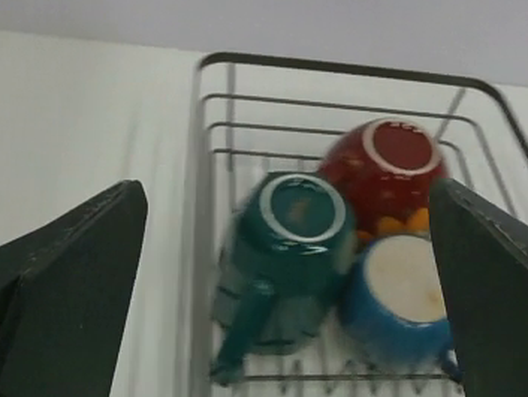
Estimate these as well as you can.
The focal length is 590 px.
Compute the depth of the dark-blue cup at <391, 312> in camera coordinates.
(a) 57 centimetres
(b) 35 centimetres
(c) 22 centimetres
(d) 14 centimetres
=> (b)
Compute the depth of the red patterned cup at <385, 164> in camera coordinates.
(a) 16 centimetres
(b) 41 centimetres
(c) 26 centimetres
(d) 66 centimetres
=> (b)
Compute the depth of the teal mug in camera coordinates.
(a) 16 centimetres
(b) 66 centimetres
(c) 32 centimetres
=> (c)
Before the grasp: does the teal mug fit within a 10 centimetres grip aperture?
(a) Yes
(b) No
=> (a)
